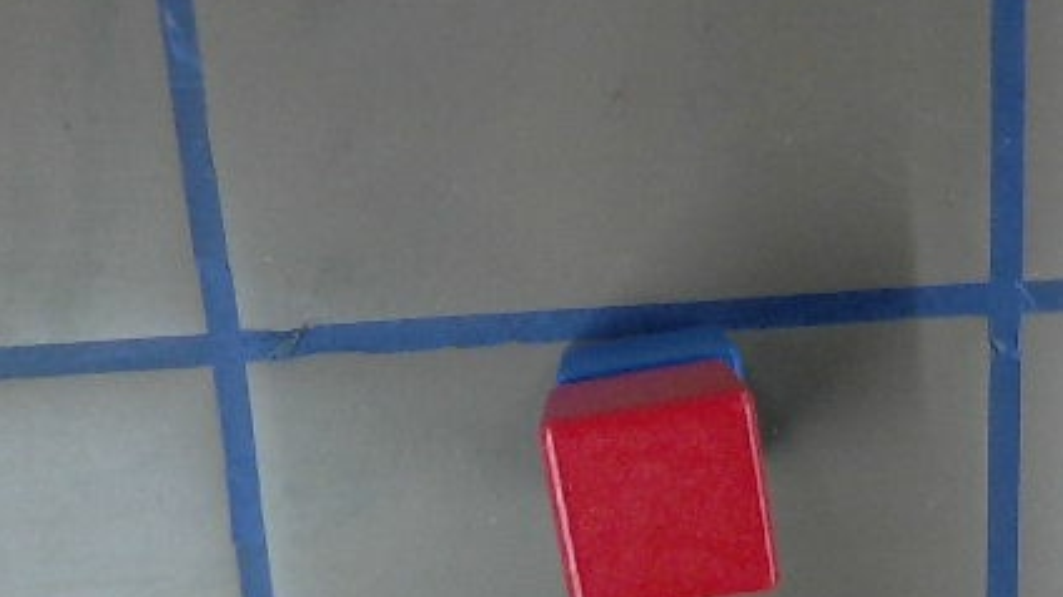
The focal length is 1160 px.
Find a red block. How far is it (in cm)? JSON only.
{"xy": [655, 460], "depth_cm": 26.6}
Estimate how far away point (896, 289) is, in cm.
35.1
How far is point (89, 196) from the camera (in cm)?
34.1
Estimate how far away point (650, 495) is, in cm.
26.8
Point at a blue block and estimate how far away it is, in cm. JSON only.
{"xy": [592, 359], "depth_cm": 32.2}
